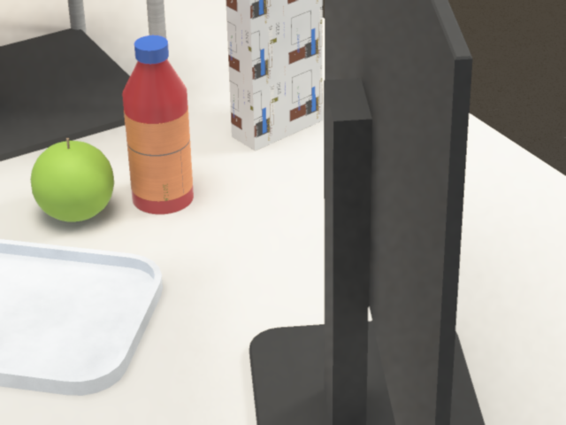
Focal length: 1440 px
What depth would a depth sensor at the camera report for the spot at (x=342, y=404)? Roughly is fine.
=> approx. 105 cm
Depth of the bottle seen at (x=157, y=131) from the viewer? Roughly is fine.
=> approx. 129 cm
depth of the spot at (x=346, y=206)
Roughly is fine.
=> approx. 95 cm
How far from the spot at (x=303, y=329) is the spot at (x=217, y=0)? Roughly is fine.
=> approx. 65 cm
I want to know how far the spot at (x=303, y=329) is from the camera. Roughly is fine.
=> approx. 117 cm
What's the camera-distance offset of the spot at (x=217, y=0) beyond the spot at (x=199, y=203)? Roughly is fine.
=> approx. 37 cm
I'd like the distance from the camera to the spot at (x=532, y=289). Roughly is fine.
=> approx. 123 cm
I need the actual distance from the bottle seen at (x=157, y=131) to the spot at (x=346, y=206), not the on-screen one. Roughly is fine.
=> approx. 37 cm
